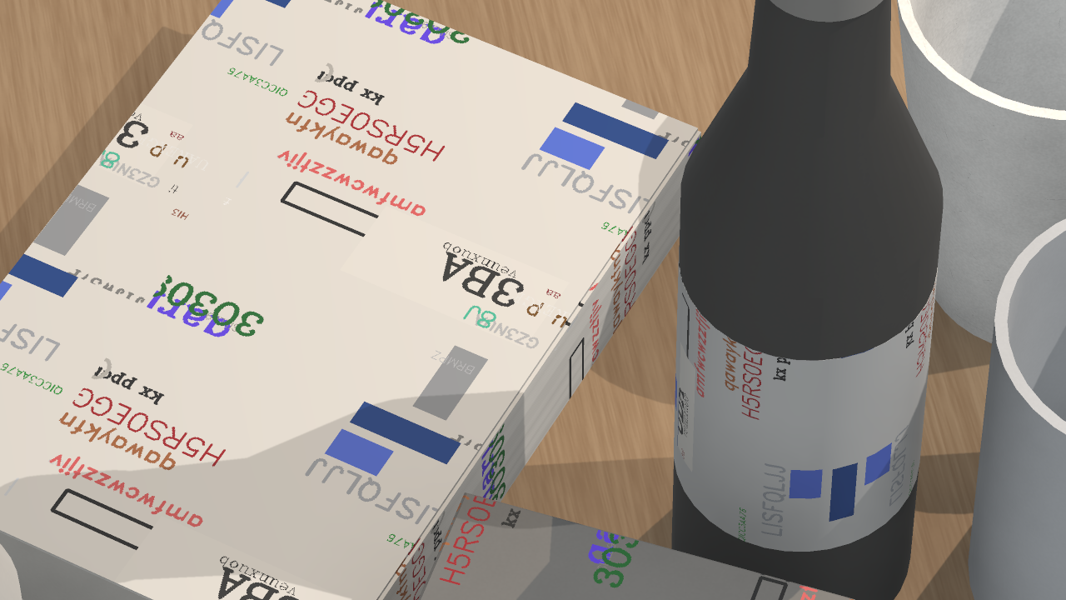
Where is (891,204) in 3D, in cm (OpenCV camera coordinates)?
(8.0, -2.1, 107.6)

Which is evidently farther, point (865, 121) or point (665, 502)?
point (665, 502)

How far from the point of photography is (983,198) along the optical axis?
119.5 centimetres

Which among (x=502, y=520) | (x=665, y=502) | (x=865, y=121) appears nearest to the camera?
(x=865, y=121)

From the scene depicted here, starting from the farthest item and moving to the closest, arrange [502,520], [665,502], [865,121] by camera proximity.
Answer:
[665,502]
[502,520]
[865,121]

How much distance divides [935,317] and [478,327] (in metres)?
0.125

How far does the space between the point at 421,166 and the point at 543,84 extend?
1.65 inches

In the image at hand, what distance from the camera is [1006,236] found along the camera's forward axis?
1.204 metres

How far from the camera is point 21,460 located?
118.8cm

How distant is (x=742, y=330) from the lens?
109.9 centimetres

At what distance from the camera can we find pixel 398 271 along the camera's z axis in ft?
4.016

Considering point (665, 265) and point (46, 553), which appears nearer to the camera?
point (46, 553)

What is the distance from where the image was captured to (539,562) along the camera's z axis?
1.132 metres

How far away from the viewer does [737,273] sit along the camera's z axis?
1.085 metres

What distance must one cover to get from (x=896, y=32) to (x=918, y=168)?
0.776 ft

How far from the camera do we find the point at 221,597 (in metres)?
1.162

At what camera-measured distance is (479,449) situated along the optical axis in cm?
118.9

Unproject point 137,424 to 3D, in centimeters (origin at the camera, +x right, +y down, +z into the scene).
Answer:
(-9.8, 3.1, 119.5)

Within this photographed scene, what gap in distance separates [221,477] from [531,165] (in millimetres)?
125

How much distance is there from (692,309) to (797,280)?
1.58 inches

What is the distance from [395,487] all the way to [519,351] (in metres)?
0.052

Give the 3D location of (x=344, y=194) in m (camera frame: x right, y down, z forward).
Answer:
(-0.049, -0.027, 1.240)

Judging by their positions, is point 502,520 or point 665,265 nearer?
point 502,520
